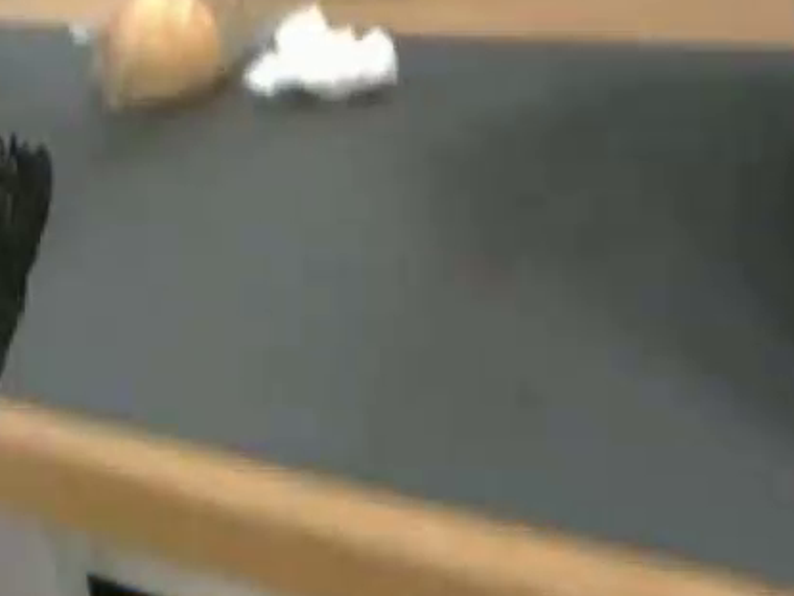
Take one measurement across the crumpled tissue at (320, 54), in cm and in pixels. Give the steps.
Real span ≈ 5.4 cm
Opposite edges: (319, 98), (322, 12)
Span in pixels = sqrt((322 - 319)^2 + (98 - 12)^2) = 86 px
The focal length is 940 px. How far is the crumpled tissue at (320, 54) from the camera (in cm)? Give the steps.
Depth = focal length * real span / span in pixels = 940 * 5.4 / 86 = 59.0 cm
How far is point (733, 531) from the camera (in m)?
0.23
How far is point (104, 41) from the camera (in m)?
0.59
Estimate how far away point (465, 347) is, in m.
0.31
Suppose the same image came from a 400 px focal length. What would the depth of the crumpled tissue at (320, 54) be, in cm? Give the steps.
Depth = focal length * real span / span in pixels = 400 * 5.4 / 86 = 25.1 cm
